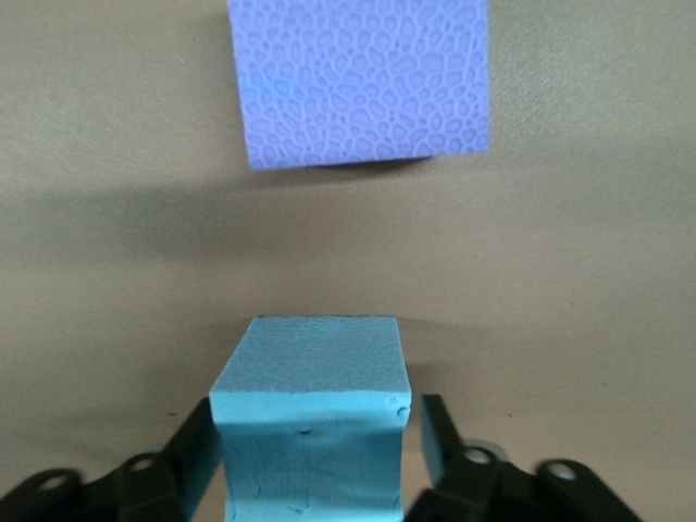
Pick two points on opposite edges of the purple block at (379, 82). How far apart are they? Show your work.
Physical size ≈ 5.9 cm
Edges: (237, 85), (488, 81)
Apparent size = sqrt((488 - 237)^2 + (85 - 81)^2) = 251 px
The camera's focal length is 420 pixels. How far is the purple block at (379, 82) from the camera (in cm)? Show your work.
Distance = focal length * physical size / apparent size = 420 * 5.9 / 251 = 9.9 cm
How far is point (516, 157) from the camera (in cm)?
15.6
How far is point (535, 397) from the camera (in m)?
0.182
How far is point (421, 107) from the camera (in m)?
0.099
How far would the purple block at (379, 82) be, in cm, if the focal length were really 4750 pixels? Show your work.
Distance = focal length * physical size / apparent size = 4750 * 5.9 / 251 = 111.7 cm
